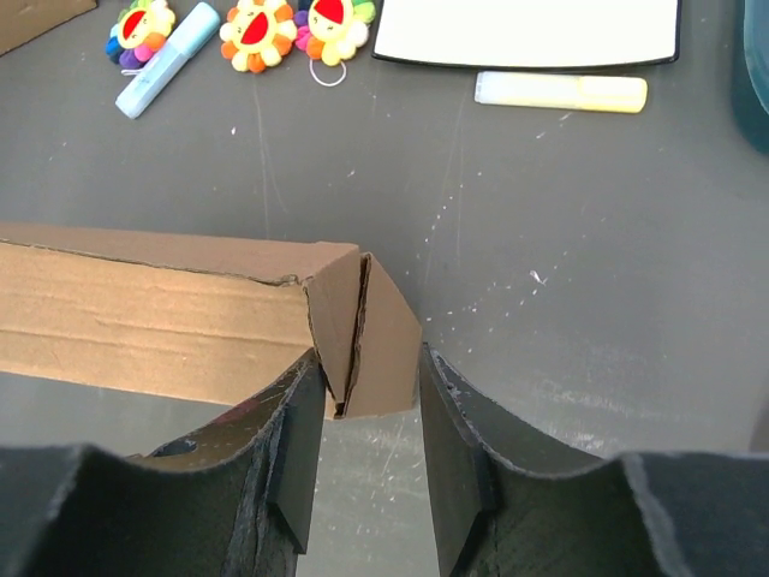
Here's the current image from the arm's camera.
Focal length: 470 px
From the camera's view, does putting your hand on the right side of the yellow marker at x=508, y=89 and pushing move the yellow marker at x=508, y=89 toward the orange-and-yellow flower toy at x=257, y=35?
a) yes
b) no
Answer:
a
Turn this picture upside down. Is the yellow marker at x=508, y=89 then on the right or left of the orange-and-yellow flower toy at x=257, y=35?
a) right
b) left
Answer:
b
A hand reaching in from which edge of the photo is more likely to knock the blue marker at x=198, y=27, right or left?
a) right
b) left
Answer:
b
